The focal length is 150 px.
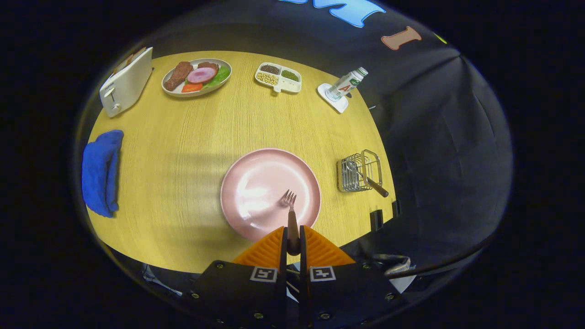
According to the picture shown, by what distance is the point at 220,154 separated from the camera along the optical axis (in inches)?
10.50

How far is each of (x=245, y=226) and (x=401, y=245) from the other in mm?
1269

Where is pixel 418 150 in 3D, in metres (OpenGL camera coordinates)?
(0.771, 0.147, -0.693)

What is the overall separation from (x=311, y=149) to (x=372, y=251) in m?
1.366

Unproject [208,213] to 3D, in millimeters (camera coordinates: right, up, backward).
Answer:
(-157, -88, -226)

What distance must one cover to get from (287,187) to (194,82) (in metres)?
0.369

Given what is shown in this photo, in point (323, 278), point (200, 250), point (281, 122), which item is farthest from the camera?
point (281, 122)

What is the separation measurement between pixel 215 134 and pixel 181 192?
15.1 centimetres

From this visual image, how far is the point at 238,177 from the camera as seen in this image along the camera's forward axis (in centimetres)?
26.1

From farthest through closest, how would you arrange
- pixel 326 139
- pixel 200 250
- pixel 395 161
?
1. pixel 395 161
2. pixel 326 139
3. pixel 200 250

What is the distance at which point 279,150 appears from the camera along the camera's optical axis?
29.5cm

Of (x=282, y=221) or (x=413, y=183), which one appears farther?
(x=413, y=183)

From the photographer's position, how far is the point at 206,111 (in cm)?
26.8

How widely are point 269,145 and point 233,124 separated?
101 millimetres

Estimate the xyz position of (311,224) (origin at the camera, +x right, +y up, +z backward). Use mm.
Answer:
(35, -130, -297)

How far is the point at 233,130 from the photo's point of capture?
11.50 inches

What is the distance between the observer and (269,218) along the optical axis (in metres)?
0.272

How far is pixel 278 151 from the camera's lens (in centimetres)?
29.5

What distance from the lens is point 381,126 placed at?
2.915 feet

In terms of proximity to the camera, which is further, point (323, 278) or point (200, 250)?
point (200, 250)

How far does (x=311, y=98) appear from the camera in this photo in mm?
450

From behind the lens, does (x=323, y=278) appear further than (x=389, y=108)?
No

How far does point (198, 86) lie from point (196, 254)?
0.415 metres
